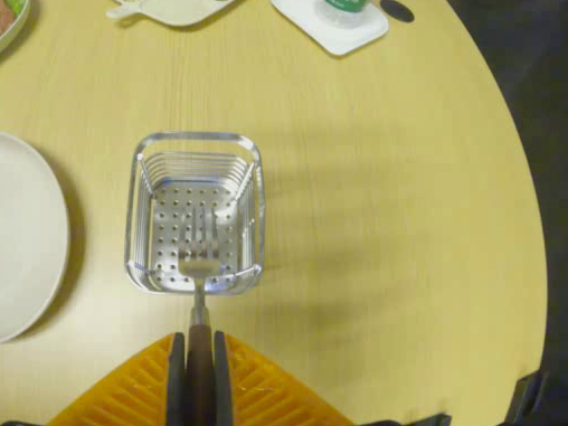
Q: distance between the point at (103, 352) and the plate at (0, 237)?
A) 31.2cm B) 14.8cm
B)
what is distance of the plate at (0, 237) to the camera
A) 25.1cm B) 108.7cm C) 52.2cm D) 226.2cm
A)
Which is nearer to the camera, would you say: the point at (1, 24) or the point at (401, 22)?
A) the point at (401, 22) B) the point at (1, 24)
B)
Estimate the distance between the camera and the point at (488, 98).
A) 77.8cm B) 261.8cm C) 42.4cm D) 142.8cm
C)
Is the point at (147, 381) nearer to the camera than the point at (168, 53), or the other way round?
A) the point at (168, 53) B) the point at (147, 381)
B)
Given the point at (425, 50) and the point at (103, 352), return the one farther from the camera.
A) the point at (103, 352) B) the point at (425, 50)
B)
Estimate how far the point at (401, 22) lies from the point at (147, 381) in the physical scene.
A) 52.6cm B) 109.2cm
A)
